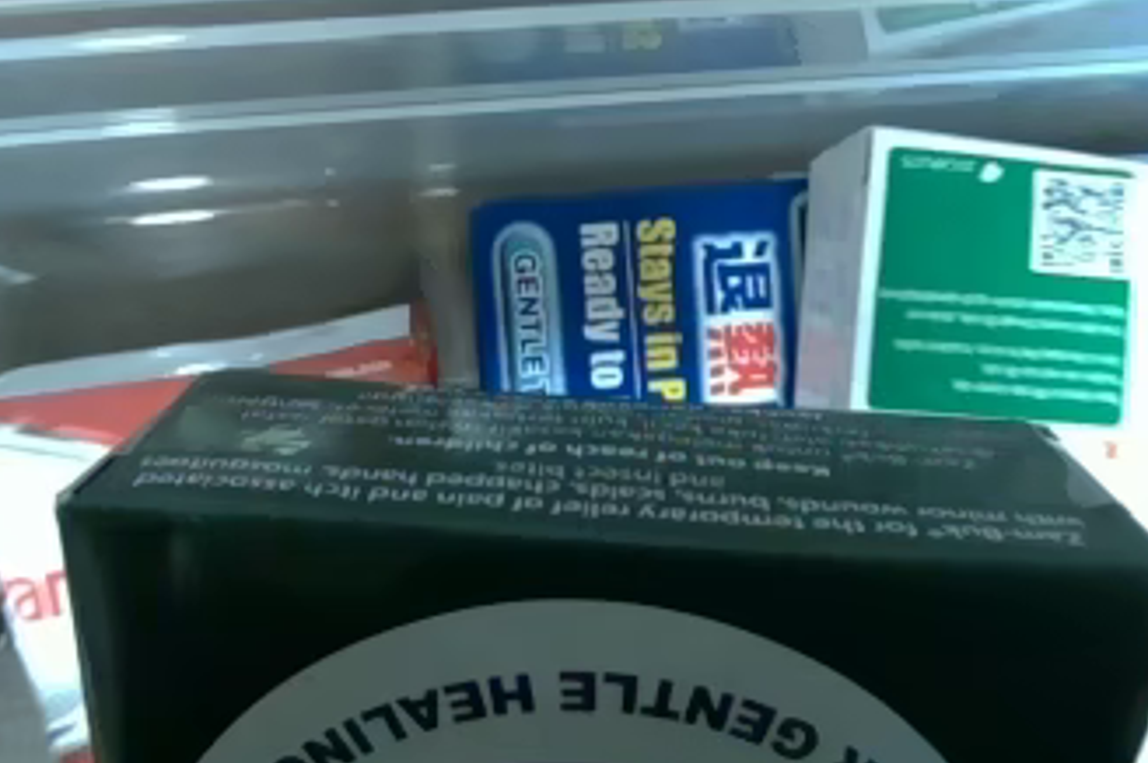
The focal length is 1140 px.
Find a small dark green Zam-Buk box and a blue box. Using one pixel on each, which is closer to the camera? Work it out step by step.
Small dark green Zam-Buk box: at (624, 701), depth ≈ 6.2 cm
Blue box: at (631, 281), depth ≈ 16.6 cm
Depths: 6.2 < 16.6
Closer: small dark green Zam-Buk box
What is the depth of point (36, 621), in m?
0.15
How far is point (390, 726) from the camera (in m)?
0.06
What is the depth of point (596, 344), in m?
0.17
